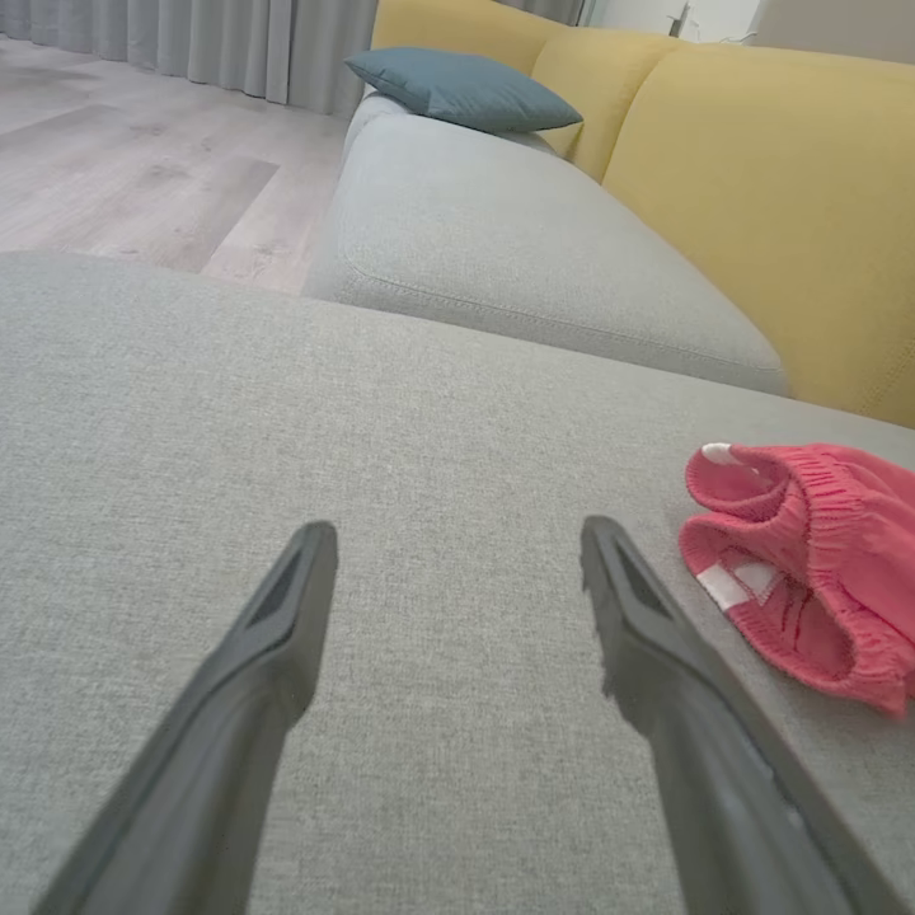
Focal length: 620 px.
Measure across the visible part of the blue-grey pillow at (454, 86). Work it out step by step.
True size ≈ 65.2 cm
Edge pixels: (349, 58), (581, 120)
Size in the image = √((581 − 349)² + (120 − 58)²) = 240 px
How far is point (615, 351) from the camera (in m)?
0.666
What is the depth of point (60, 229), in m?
1.290
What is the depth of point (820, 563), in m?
0.222
